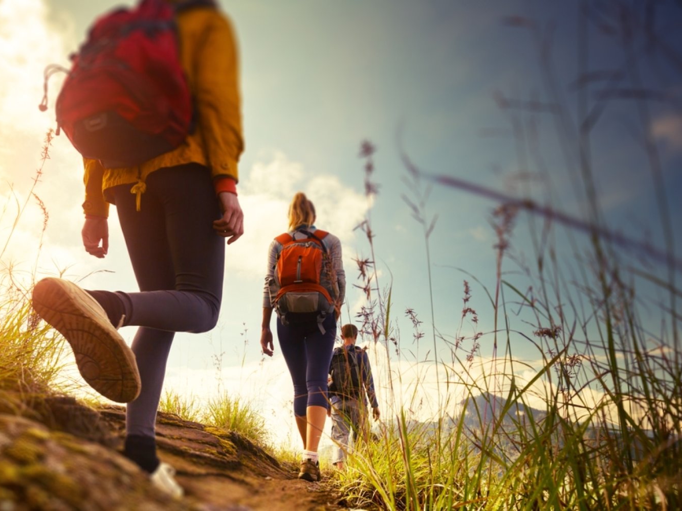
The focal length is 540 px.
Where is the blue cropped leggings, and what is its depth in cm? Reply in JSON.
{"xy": [308, 361], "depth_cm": 271.5}
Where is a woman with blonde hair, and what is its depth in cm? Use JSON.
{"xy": [305, 318], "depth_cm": 275.0}
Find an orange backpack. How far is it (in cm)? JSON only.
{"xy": [304, 279], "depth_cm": 278.4}
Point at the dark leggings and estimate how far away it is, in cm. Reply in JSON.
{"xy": [168, 274], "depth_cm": 160.2}
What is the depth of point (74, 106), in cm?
139.6
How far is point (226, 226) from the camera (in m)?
1.53
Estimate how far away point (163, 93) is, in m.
1.37
